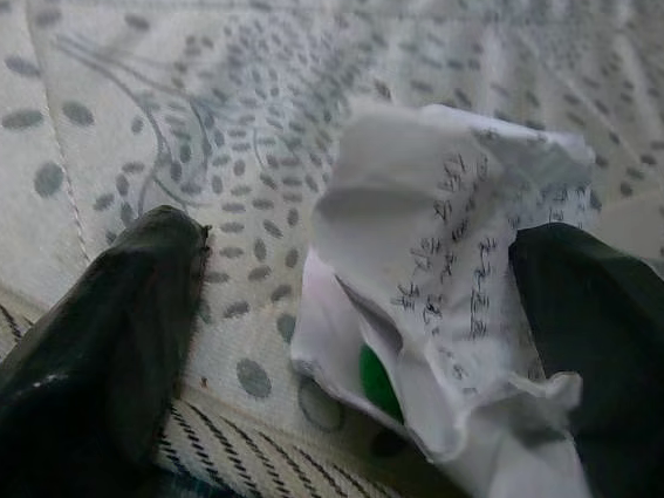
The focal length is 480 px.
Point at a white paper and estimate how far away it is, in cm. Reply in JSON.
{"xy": [433, 189], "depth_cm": 8.8}
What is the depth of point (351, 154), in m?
0.088
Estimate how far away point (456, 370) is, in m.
0.074
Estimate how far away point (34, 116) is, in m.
0.107
